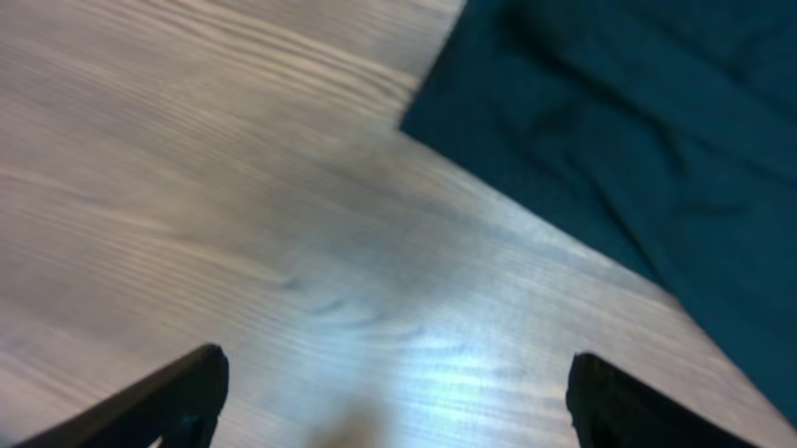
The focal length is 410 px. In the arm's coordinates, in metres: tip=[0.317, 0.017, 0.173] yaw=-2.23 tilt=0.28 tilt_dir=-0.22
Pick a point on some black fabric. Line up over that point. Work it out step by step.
Black fabric: at (610, 105)
Where the gripper would land: (431, 219)
Offset right in the picture: about 0.106 m
Offset up in the picture: about 0.075 m
Picture right, in the arm's axes = (cos(yaw), sin(yaw)) = (cos(-2.23), sin(-2.23)) = (-0.612, -0.790)
Picture up, in the arm's axes = (-sin(yaw), cos(yaw)) = (0.790, -0.612)
Move = offset right * picture right + offset up * picture up = 0.106 * (-0.612, -0.790) + 0.075 * (0.790, -0.612) = (-0.006, -0.130) m
Target = tip + move = (0.317, 0.017) + (-0.006, -0.130) = (0.311, -0.113) m
Length of the move = sqrt((-0.006)^2 + (-0.130)^2) = 0.130 m
Already lined up (within 0.02 m)? 0.130 >= 0.02, so no
